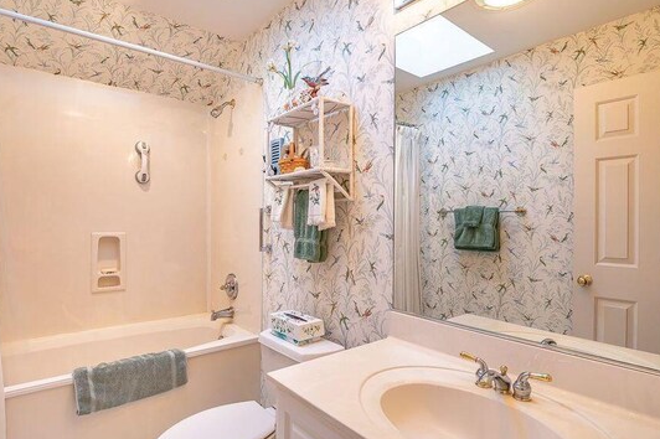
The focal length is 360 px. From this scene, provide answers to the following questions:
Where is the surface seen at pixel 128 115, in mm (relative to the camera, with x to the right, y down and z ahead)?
(-1400, -719, 2450)

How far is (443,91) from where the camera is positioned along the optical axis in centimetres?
128

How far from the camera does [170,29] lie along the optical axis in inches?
84.6

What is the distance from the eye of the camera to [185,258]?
273 cm

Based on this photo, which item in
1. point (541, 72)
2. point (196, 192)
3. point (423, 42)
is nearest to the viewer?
point (541, 72)

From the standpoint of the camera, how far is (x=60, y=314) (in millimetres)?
2209

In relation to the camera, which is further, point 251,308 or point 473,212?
point 251,308

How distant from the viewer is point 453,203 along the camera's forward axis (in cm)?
126

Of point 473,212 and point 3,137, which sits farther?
point 3,137

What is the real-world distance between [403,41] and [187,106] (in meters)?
1.92

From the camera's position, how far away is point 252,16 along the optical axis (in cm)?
208

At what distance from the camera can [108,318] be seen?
238 centimetres

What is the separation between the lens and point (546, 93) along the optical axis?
1.05 m

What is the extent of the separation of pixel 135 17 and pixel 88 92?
63cm

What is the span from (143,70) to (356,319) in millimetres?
2146

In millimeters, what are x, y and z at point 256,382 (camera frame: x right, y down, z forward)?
(-447, 984, 2160)

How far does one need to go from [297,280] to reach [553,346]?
1212 millimetres

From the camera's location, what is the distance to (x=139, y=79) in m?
2.44

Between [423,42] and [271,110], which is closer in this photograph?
[423,42]

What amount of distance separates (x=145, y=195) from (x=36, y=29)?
3.63 ft

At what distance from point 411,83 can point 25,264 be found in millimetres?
2388

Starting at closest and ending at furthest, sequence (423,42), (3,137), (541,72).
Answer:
(541,72)
(423,42)
(3,137)

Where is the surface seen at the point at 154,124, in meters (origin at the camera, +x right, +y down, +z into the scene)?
(-1.27, -0.69, 2.57)
